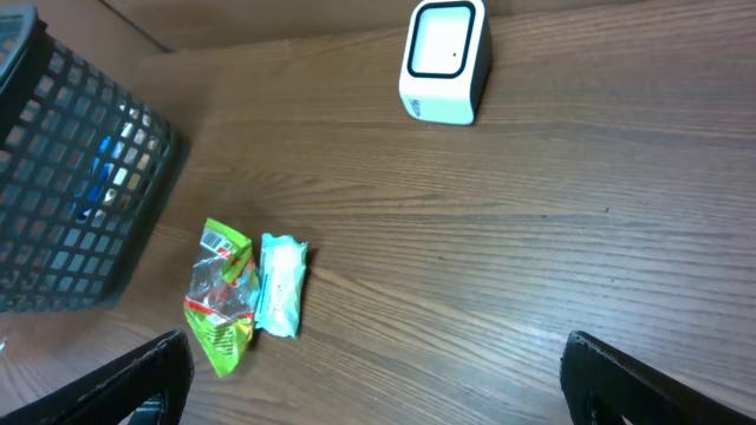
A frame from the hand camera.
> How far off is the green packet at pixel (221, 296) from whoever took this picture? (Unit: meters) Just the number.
0.479
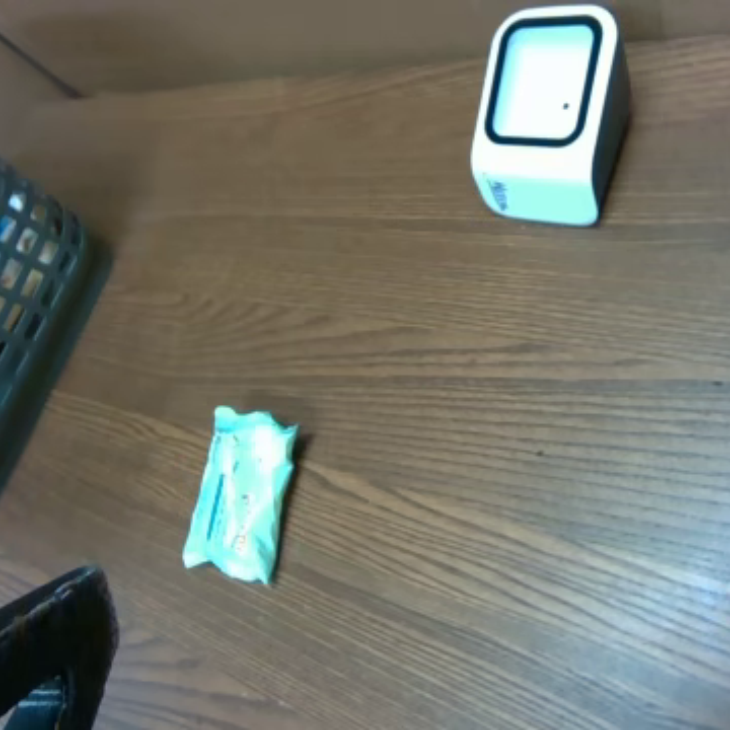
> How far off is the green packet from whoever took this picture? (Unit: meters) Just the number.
0.486
